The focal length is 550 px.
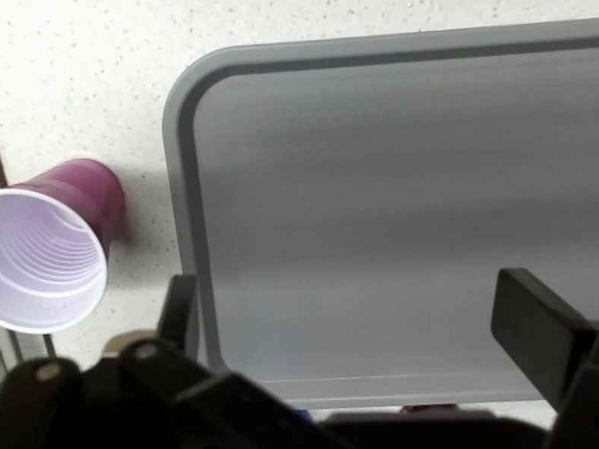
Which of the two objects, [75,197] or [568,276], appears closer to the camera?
[75,197]

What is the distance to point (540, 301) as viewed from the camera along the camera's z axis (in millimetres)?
142

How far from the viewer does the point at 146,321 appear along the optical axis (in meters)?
0.454

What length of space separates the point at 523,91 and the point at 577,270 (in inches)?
6.00

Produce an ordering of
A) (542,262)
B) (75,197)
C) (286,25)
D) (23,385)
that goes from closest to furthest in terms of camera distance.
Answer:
1. (23,385)
2. (75,197)
3. (286,25)
4. (542,262)

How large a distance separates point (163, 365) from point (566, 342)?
9.1 centimetres

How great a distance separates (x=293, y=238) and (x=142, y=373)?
0.326 meters

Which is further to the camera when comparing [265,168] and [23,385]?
[265,168]

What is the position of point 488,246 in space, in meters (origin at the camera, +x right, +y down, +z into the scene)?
(0.143, 0.017, 0.442)

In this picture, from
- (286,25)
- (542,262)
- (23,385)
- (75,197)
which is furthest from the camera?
(542,262)

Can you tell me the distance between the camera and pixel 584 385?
0.099 metres

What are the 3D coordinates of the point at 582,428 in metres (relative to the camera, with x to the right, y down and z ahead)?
(0.042, 0.031, 0.088)

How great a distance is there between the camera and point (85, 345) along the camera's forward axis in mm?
460

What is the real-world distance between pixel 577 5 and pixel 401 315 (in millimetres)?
248

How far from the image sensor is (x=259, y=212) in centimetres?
42.0

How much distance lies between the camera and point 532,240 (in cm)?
44.2

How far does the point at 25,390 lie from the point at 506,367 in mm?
460

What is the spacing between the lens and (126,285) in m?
0.439

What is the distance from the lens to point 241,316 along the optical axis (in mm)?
456

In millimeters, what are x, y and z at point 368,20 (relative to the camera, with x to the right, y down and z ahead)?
(44, -134, 373)

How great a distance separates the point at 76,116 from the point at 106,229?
0.098 m

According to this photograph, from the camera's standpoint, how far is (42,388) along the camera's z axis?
98 millimetres

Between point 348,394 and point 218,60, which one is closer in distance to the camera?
point 218,60
